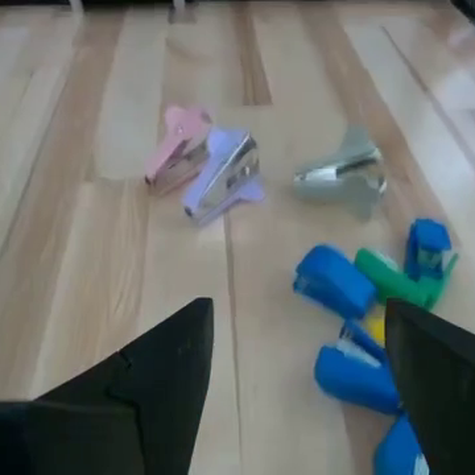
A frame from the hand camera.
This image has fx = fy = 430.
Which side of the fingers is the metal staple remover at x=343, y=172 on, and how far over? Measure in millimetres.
Roughly 37 mm to the right.
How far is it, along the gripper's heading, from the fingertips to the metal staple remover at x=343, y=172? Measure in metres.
Around 0.153 m forward.
